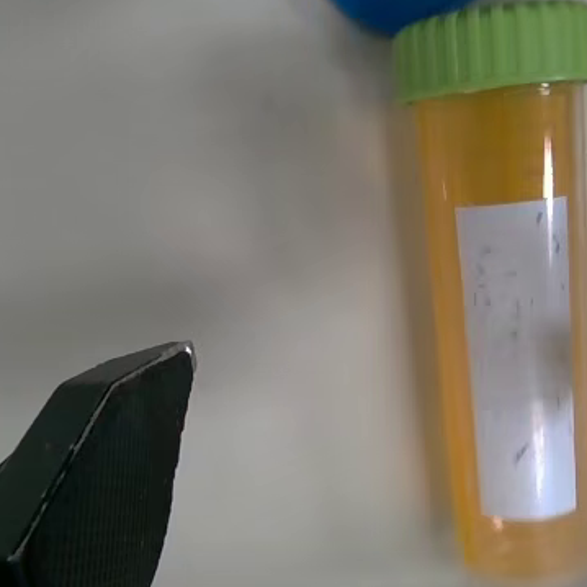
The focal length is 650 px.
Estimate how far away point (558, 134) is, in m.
0.107
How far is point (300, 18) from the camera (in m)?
0.123
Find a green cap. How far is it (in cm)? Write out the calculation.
Pixel: (528, 43)
Edges: (491, 4), (501, 86)
Apparent span = √((501 − 491)² + (86 − 4)²) = 83 px
True span ≈ 1.2 cm
Depth = focal length × true span ÷ apparent span = 650 × 1.2 ÷ 83 = 9.4 cm
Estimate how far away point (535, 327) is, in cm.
11.1
